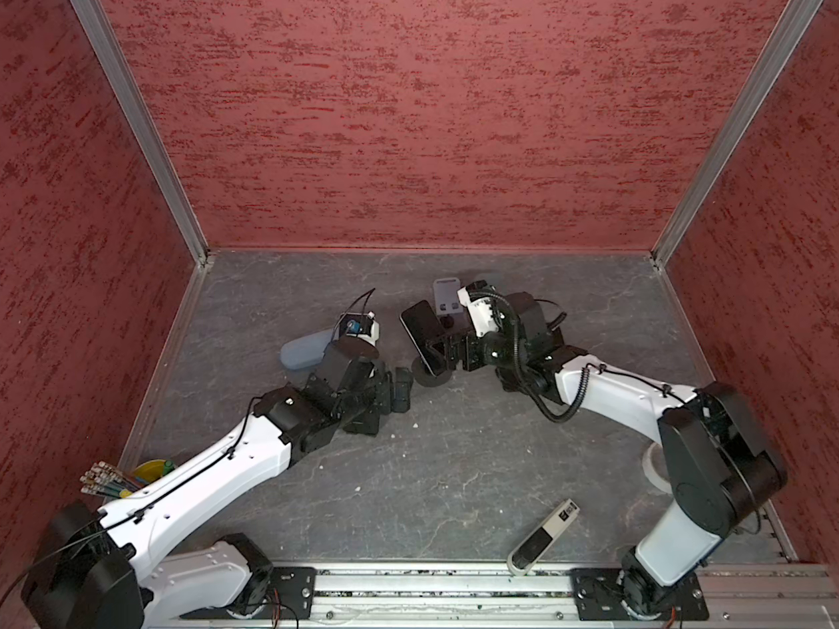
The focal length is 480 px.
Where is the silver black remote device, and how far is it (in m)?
(524, 560), 0.741 m
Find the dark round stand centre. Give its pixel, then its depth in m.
(421, 371), 0.978 m
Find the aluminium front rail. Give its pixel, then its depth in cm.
(225, 596), 61.3 cm
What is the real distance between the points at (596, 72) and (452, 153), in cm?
31.2
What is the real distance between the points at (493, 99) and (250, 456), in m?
0.78
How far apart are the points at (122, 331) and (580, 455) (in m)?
0.92
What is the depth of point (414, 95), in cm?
93.1
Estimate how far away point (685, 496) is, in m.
0.50
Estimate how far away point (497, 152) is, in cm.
103.8
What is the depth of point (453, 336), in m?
0.81
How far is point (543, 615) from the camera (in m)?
0.75
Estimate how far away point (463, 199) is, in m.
1.13
